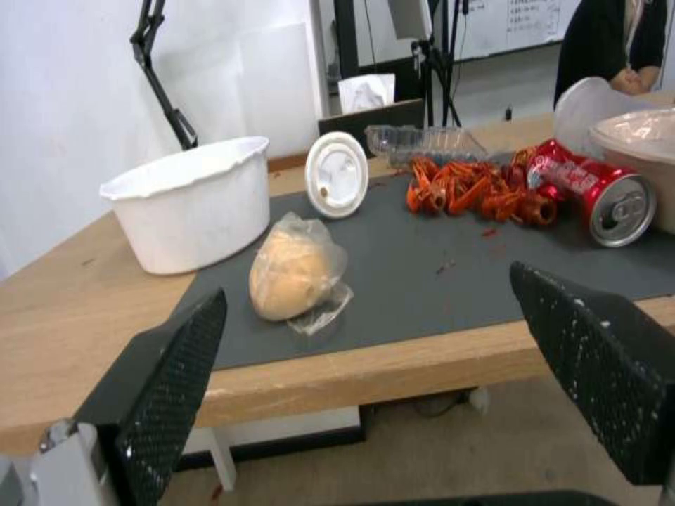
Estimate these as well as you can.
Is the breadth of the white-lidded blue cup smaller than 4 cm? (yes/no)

no

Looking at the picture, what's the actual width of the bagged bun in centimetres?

9 cm or so.

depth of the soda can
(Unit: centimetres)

About 31 cm from the camera.

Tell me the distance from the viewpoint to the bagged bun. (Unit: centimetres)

I'd estimate 30 cm.

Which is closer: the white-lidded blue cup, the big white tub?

The closer one is the big white tub.

